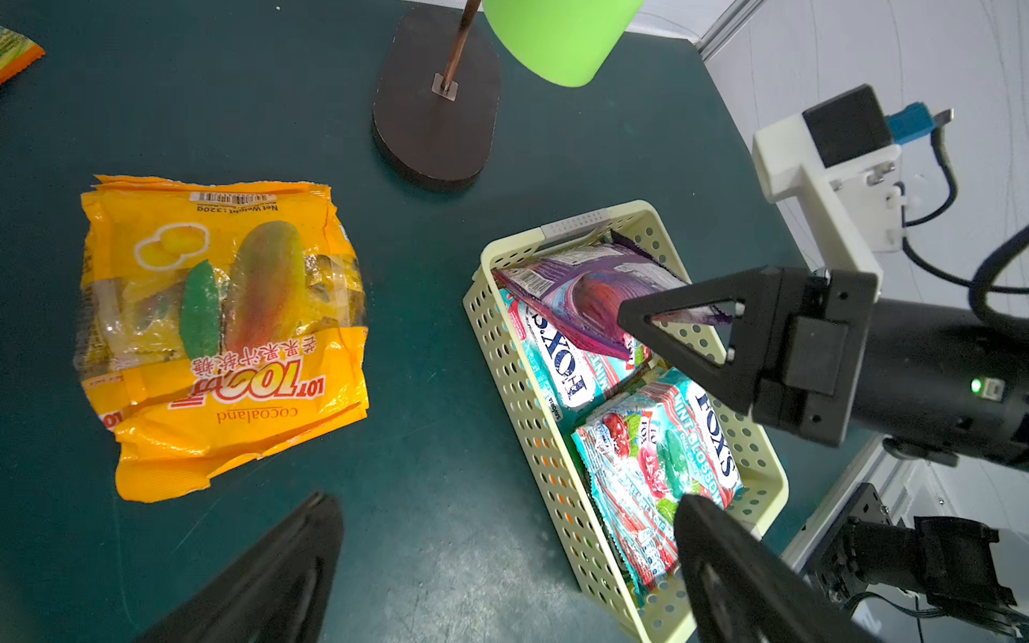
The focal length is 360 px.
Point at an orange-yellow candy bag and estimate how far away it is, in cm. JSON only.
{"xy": [220, 353], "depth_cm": 21.8}
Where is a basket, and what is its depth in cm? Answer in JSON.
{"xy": [670, 621], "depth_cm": 25.4}
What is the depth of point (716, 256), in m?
0.521
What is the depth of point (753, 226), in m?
0.587
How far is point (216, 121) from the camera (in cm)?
29.0
